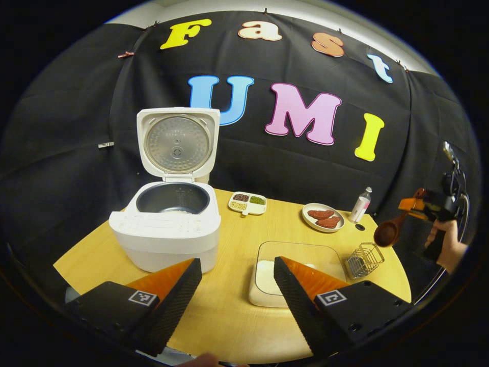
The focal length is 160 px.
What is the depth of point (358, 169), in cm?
67.2
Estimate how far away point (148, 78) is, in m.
0.621
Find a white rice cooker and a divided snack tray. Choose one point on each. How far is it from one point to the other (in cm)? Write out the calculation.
White rice cooker: at (167, 232), depth ≈ 24.7 cm
Divided snack tray: at (247, 203), depth ≈ 68.2 cm
Offset across the image ≈ 16.6 cm
Depth offset = 68.2 - 24.7 = 43.5 cm
Total distance = √(offset across the image² + depth offset²) = √(16.6² + 43.5²) = 46.6 cm
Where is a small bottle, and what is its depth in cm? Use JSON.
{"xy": [360, 205], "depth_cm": 57.2}
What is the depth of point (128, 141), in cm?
77.0
